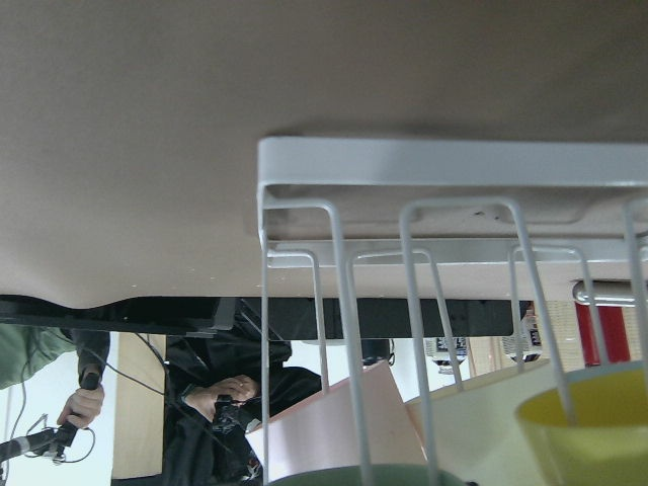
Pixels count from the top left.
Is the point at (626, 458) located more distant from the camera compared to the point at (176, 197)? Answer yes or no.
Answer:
No
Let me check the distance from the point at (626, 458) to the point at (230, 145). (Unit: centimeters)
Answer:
14.5
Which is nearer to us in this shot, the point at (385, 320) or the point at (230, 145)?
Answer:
point at (230, 145)
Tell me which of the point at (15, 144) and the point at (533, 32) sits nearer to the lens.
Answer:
point at (533, 32)
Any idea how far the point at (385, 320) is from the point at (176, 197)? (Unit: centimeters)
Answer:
41.1
